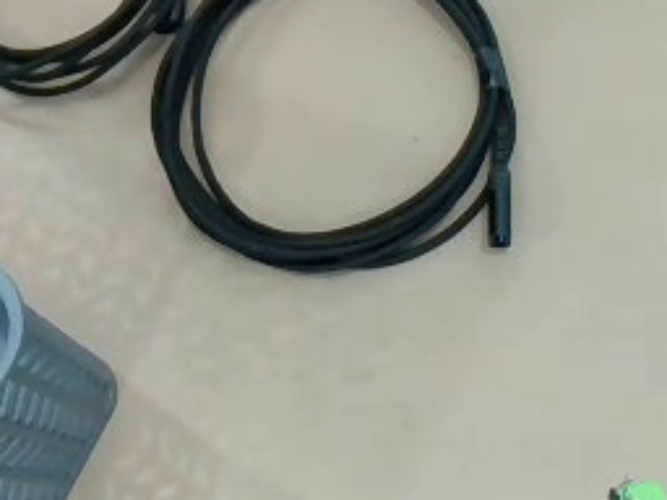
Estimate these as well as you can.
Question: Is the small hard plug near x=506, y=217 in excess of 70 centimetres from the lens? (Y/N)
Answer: N

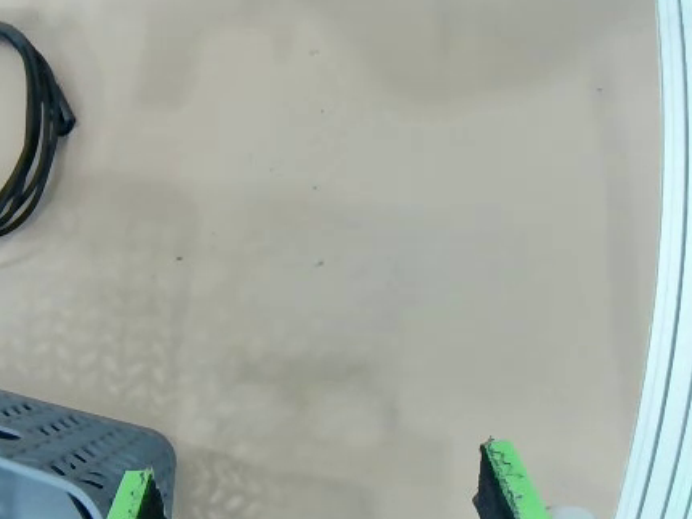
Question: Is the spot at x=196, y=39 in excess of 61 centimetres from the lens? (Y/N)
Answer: N

